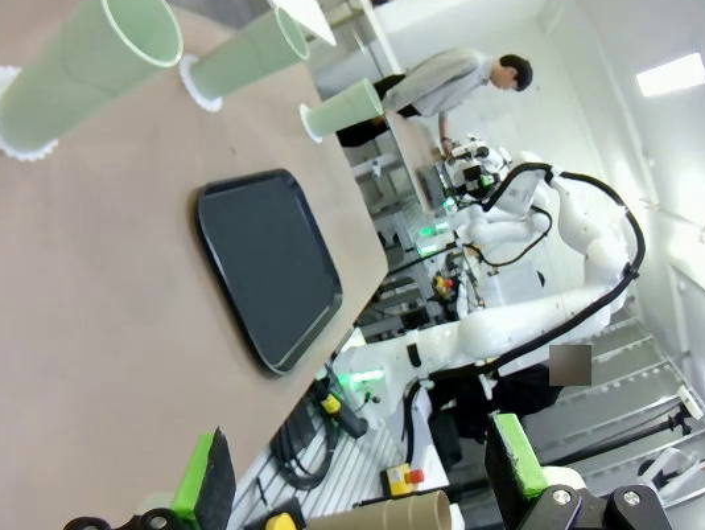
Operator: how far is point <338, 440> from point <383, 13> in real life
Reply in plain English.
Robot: Straight line: 369 cm.
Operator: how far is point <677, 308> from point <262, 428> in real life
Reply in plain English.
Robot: Straight line: 443 cm.
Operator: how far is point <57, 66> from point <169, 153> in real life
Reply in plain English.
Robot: Straight line: 27 cm.
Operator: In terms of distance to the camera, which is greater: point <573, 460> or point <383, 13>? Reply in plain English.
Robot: The more distant is point <383, 13>.
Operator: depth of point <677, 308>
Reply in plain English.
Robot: About 371 cm.
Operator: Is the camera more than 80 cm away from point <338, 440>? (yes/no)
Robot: yes
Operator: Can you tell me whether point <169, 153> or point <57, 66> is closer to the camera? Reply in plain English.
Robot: Closer: point <57, 66>
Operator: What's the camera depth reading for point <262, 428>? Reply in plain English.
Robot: Around 54 cm.
